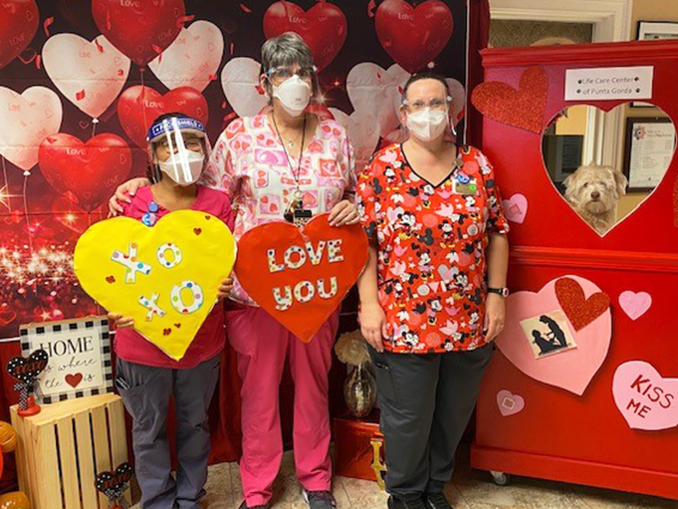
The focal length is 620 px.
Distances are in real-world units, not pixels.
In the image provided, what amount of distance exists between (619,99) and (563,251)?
0.50 meters

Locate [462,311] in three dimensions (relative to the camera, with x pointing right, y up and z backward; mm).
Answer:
(369, -170, -1841)

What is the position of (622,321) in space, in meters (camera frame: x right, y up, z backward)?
(0.92, -0.22, -1.98)

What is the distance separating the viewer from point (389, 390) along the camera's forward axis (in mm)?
1907

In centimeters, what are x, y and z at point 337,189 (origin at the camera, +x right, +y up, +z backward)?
(-1, 20, -191)

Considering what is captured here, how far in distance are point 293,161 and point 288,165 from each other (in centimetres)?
2

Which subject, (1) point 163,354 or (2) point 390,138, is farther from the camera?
(2) point 390,138

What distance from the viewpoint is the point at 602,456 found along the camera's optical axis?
2085 millimetres

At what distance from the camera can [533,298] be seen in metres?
2.05

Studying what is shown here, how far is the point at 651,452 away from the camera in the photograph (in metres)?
2.02

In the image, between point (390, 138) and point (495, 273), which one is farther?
point (390, 138)

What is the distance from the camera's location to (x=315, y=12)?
2.25 m

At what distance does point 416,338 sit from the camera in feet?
6.00

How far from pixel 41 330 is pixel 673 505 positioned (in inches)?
87.2

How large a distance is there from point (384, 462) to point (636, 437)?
0.85m

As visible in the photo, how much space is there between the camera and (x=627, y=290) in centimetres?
196

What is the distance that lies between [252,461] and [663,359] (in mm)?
1383

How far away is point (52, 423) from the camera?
1918 millimetres

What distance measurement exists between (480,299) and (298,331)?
0.57 metres

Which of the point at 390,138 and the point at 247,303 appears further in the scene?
the point at 390,138

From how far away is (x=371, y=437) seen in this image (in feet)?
7.27
